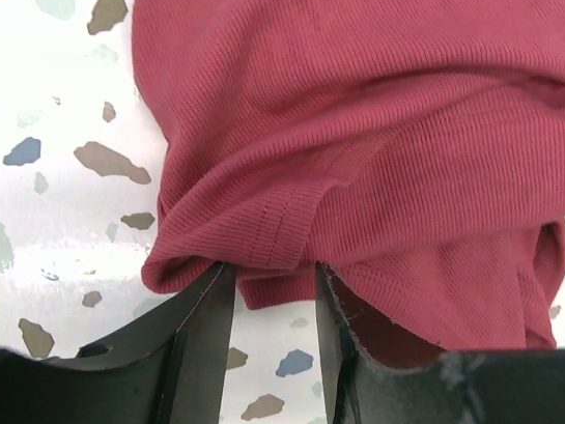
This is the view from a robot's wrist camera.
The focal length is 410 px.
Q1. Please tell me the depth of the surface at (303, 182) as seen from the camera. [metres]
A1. 0.151 metres

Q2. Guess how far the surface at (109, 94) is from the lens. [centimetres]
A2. 16.5 centimetres

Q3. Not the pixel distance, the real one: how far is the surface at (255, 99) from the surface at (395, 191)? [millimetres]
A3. 67 millimetres

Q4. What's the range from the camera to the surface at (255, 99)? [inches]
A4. 6.0 inches

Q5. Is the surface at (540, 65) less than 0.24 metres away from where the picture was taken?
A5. yes

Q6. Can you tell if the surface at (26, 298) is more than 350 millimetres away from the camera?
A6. no

